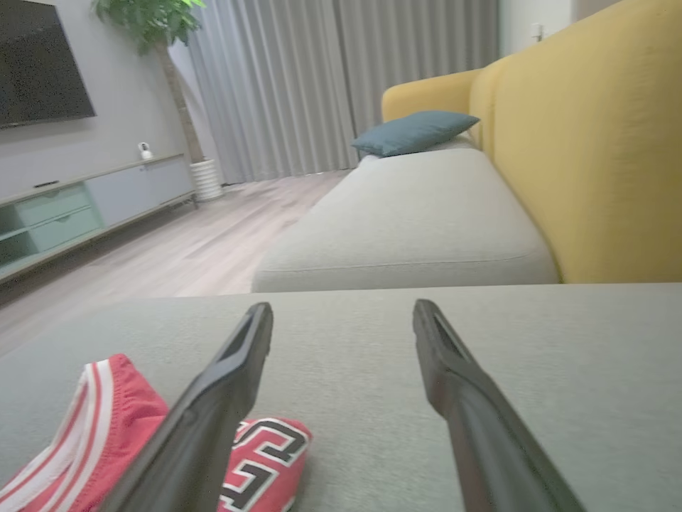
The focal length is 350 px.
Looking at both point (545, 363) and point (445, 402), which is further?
point (545, 363)

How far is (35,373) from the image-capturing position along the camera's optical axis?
15.62 inches

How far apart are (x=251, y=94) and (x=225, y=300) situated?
12.594 feet

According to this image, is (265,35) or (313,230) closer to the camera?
(313,230)

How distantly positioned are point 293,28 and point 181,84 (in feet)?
3.961

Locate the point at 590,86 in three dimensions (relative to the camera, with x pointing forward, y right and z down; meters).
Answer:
(0.482, 0.337, -0.229)

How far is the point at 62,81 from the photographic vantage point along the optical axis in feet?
7.816

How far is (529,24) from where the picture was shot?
2.068m

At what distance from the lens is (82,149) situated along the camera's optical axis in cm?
255.1

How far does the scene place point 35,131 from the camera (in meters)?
2.251

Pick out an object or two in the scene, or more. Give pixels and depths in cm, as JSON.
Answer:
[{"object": "garment", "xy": [118, 420], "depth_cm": 23.0}]

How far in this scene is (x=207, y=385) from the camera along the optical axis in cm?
7.5

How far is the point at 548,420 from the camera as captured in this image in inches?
8.55

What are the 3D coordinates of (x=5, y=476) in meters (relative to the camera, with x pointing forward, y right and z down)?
(0.255, -0.273, 0.178)

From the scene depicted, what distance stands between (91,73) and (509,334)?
342.7 cm

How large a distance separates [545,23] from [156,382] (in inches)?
88.11

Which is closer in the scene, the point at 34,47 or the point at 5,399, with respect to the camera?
the point at 5,399

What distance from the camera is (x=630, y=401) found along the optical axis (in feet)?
0.724
